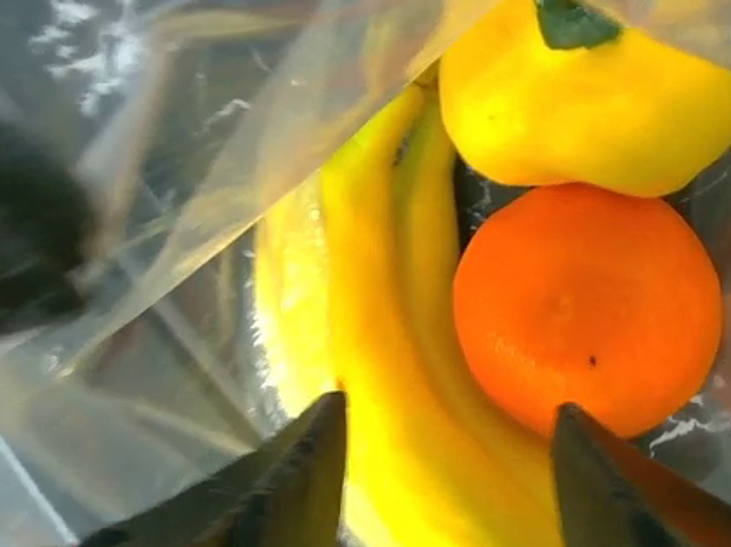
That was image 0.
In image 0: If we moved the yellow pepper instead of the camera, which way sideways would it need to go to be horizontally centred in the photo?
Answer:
left
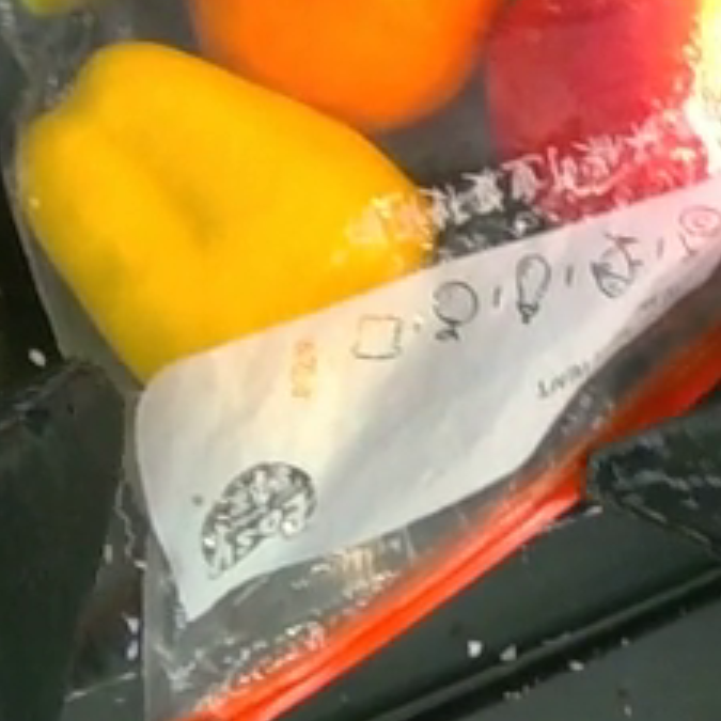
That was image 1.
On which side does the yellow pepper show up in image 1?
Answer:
left
